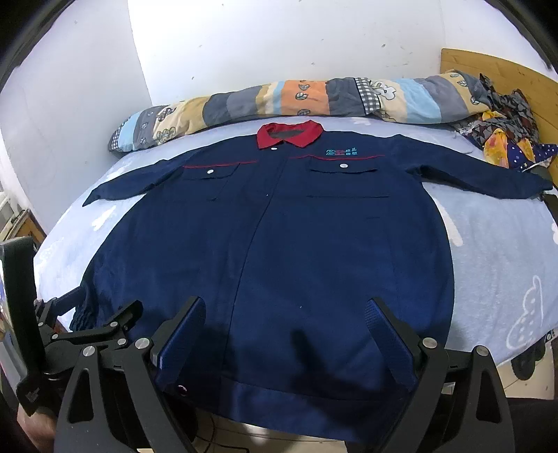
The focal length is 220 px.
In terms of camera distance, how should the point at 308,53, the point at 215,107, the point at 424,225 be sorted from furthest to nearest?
the point at 308,53
the point at 215,107
the point at 424,225

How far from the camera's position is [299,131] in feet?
1.69

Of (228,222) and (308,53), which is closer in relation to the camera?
(228,222)

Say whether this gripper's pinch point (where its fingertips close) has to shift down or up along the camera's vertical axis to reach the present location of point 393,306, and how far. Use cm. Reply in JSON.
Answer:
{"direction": "down", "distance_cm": 3.4}

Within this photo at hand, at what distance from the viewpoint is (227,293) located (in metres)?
0.23

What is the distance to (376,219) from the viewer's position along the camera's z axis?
0.28 m

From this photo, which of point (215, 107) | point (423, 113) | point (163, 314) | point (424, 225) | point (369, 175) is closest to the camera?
point (163, 314)

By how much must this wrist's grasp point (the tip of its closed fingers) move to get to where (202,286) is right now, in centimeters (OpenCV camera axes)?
(-9.6, 2.1, 10.9)

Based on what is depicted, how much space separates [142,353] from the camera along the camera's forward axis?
2.46 inches

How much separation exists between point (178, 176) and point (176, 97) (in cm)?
103.3

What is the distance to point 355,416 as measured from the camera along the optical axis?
12.3cm

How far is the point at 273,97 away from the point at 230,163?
1.289 ft

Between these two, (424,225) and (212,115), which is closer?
(424,225)

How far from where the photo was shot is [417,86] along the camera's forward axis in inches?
20.64

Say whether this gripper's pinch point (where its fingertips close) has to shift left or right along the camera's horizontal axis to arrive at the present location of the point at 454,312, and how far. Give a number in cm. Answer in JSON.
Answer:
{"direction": "right", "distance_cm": 21.2}

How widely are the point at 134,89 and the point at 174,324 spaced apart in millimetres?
1485

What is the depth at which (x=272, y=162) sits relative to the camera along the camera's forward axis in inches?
16.59

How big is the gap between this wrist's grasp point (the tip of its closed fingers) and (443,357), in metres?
0.10

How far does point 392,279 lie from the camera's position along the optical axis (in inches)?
8.50

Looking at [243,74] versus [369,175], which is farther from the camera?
[243,74]

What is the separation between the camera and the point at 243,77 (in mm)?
967

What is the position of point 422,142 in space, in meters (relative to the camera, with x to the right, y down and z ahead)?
(0.352, -0.241, 0.426)

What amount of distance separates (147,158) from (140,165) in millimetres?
53

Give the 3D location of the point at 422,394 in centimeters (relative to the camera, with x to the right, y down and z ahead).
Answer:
(4.4, 4.9, 4.4)

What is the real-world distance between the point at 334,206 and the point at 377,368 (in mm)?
228

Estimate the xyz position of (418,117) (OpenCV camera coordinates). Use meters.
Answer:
(0.462, -0.411, 0.546)

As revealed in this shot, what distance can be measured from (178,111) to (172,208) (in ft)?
2.07
